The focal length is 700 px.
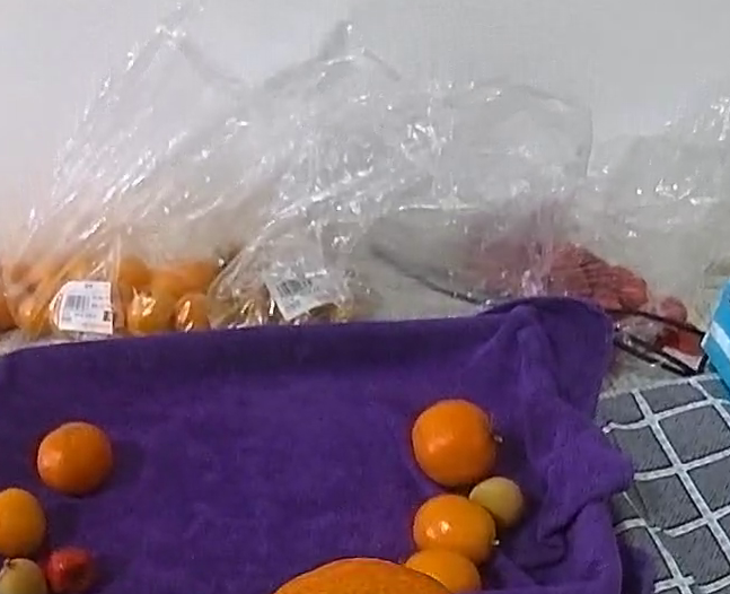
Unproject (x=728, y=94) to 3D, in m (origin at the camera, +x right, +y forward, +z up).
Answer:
(0.263, 0.456, 0.166)

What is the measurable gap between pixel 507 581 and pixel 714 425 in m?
0.166

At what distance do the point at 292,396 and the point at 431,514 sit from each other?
142mm

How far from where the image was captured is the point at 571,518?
0.283 m

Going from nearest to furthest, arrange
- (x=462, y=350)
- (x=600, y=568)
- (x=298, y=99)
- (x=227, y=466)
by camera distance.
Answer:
(x=600, y=568), (x=227, y=466), (x=462, y=350), (x=298, y=99)

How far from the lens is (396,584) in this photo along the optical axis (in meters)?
0.100

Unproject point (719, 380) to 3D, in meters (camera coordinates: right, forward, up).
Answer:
(0.220, 0.394, -0.041)

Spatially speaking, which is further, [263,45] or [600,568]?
[263,45]

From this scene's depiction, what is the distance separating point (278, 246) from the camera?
1.445 ft

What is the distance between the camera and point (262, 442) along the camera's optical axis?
369mm

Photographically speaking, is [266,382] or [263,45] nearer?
[266,382]

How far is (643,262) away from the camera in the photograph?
1.586 ft

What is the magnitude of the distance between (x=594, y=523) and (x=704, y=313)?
26.9 centimetres

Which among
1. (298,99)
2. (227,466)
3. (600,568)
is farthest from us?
(298,99)

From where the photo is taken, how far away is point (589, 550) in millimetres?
261

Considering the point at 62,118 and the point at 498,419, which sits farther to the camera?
the point at 62,118

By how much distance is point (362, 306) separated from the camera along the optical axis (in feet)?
1.479

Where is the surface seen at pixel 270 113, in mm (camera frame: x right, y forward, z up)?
(-65, 481, 132)

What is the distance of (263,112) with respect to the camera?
480mm

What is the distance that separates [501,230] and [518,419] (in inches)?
4.75

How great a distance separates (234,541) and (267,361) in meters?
0.131

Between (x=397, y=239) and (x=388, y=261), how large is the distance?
16mm

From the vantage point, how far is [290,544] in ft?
0.995
